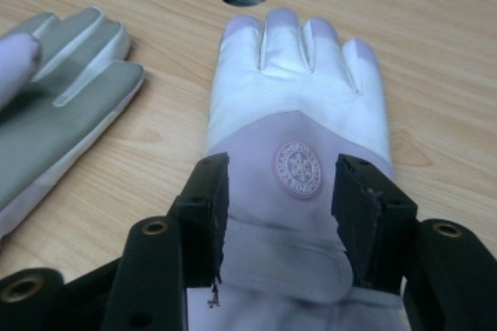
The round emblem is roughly 0.02 m across.
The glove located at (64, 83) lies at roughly 0.20 m from the camera.
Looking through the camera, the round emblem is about 0.13 m away.
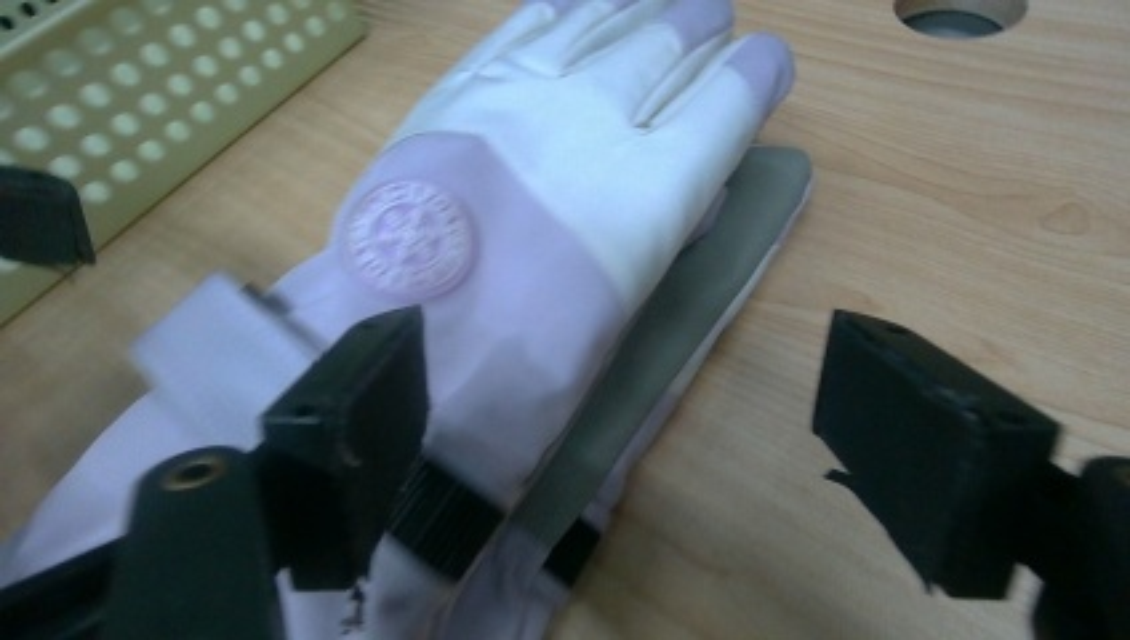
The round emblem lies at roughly 0.13 m from the camera.
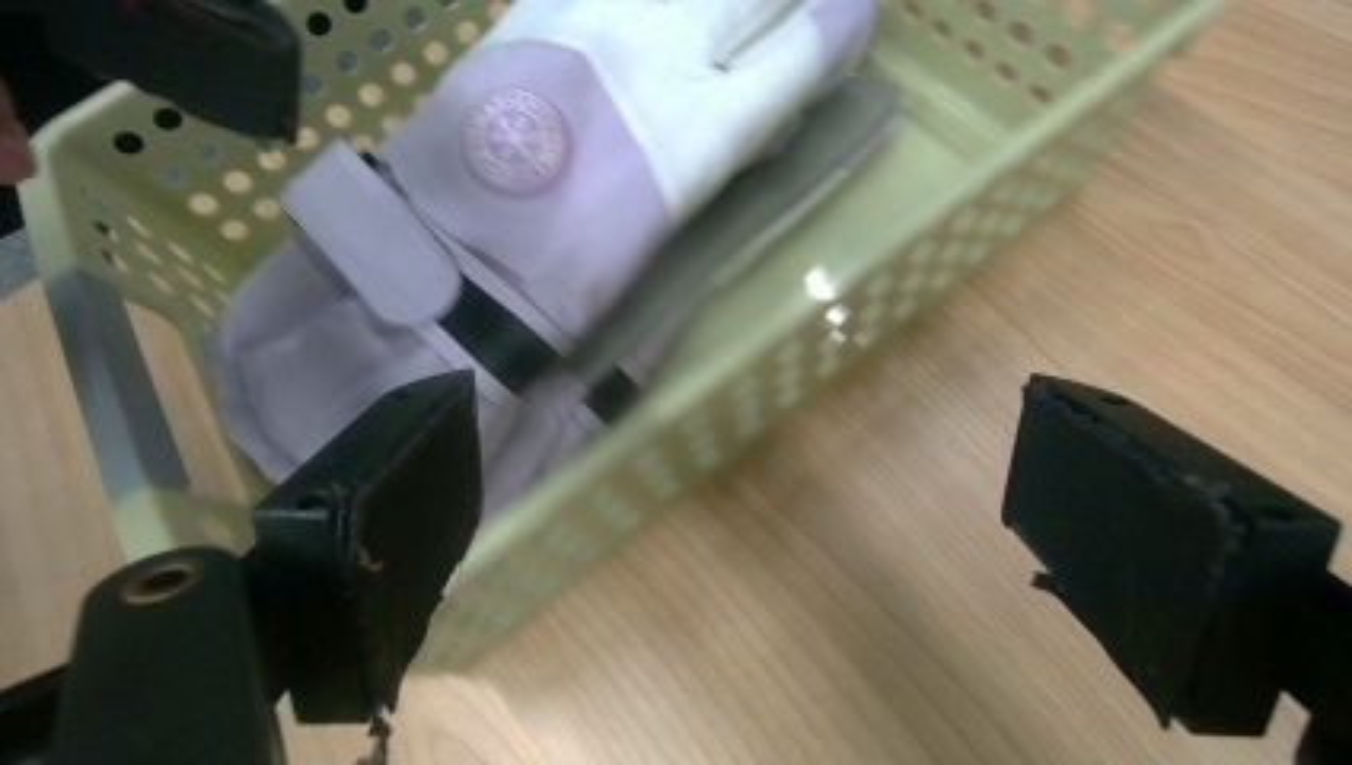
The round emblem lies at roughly 0.19 m from the camera.
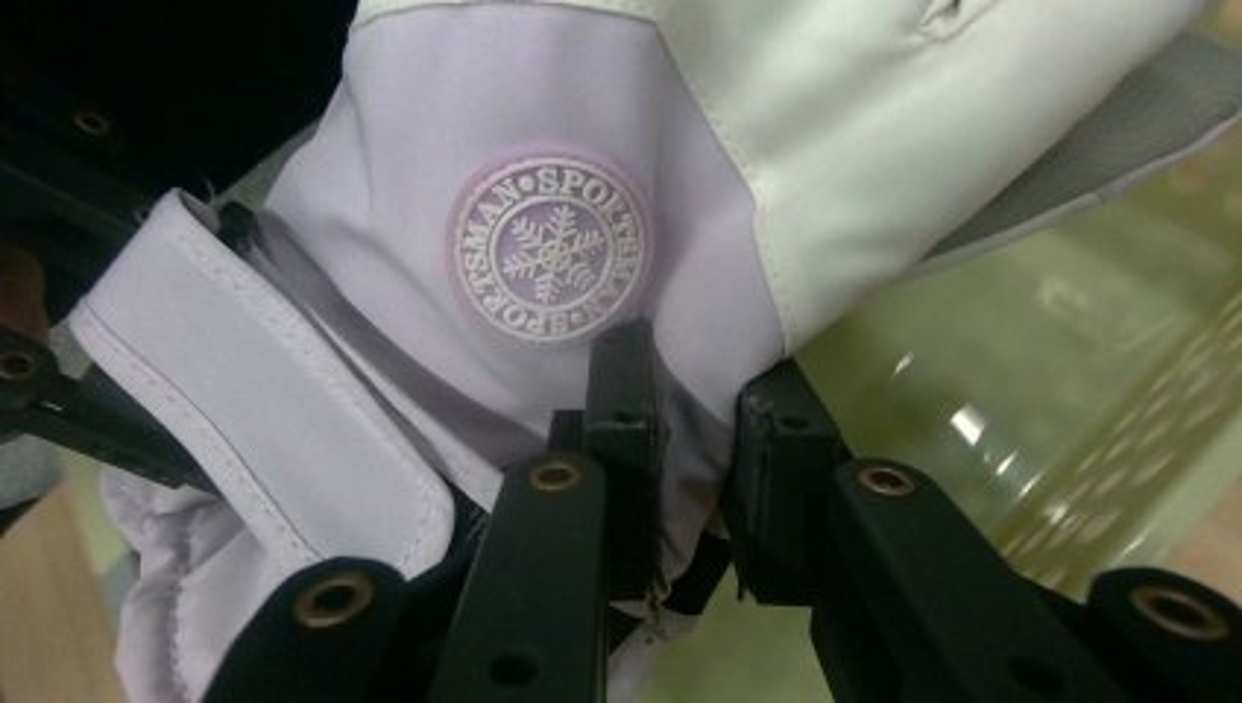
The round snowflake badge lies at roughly 0.09 m from the camera.
